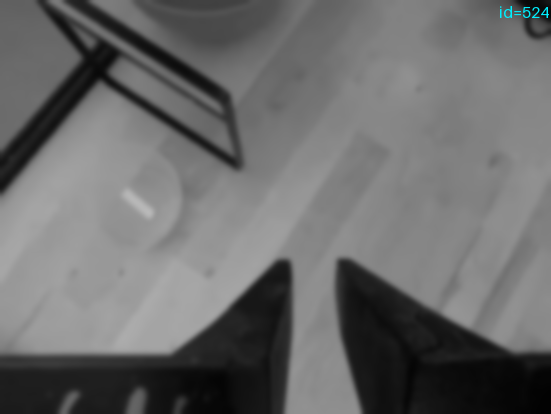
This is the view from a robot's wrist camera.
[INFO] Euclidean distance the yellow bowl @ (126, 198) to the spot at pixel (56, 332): 0.164 metres.
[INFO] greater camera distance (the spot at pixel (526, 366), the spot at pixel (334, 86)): The spot at pixel (334, 86).
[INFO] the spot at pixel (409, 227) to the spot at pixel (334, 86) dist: 0.200 metres.
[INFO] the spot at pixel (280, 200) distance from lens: 0.443 metres.
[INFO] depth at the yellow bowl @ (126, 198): 0.435 metres.
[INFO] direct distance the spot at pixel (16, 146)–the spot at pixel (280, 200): 0.309 metres.
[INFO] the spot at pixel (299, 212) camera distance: 0.441 metres.
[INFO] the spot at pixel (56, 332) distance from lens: 0.407 metres.
